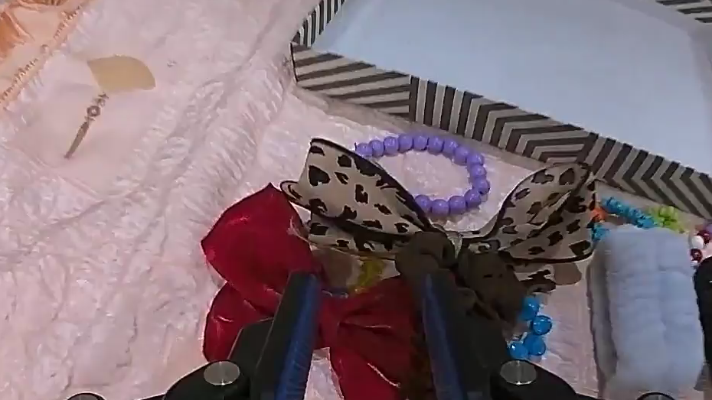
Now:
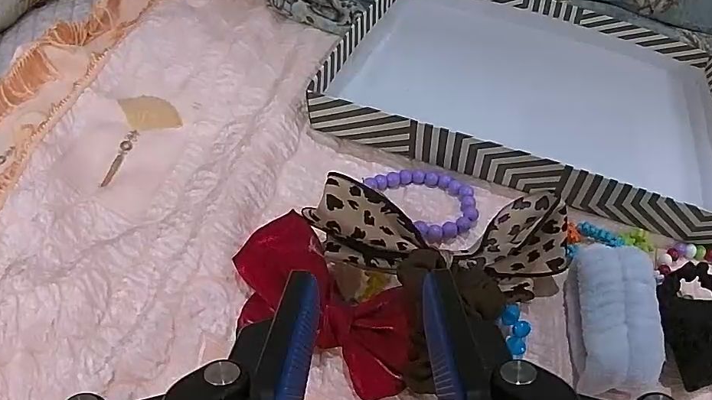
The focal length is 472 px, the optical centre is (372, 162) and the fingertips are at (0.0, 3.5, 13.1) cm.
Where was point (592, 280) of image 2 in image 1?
[623, 268]
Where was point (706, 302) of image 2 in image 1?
out of view
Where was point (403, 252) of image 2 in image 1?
[402, 235]
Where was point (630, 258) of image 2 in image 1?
[666, 244]
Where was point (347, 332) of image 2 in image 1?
[336, 330]
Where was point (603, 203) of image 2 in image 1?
[630, 176]
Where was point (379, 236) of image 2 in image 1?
[373, 216]
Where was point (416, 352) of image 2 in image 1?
[419, 358]
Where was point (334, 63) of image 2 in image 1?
[324, 13]
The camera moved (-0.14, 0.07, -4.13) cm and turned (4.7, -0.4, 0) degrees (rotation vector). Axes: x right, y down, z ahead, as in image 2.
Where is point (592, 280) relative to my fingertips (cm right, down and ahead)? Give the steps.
Match in image 1: (623, 268)
Lens distortion: too large to triangulate
Depth ~ 22.0 cm
Right of the camera ~ 11.3 cm
Down from the camera ~ 6.1 cm
From the fingertips = (right, down, depth) - fingertips = (11.3, 6.1, 22.0) - (0.0, 3.5, 13.1) = (11.3, 2.6, 8.9) cm
If I closed now, would that point be between the fingertips? no
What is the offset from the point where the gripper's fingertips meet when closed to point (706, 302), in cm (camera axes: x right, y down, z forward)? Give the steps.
Match in image 1: out of view, so can't triangulate
Depth ~ 20.9 cm
Right of the camera ~ 18.8 cm
Down from the camera ~ 7.9 cm
From the fingertips = (right, down, depth) - fingertips = (18.8, 7.9, 20.9) - (0.0, 3.5, 13.1) = (18.8, 4.4, 7.8) cm
If I closed now, would that point be between the fingertips? no
